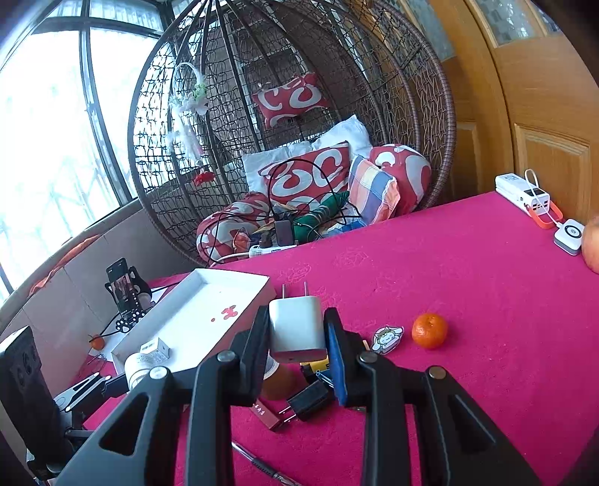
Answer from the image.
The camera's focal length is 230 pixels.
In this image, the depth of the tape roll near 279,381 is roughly 0.217 m.
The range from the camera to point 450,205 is 0.416 m.
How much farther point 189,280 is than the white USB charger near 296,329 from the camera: 0.404 m.
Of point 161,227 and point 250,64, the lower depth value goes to point 161,227.
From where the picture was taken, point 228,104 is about 0.858 m away.
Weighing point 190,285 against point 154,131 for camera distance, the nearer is point 190,285.
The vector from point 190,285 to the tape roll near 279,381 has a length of 0.378 m.
